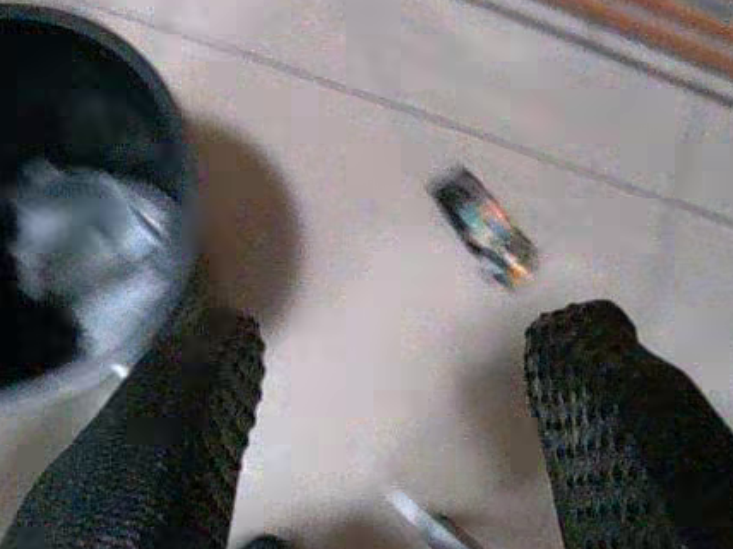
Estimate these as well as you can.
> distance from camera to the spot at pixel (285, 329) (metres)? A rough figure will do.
0.64 meters
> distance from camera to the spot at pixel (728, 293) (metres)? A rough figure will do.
0.68 meters
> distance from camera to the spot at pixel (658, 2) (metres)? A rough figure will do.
0.66 meters
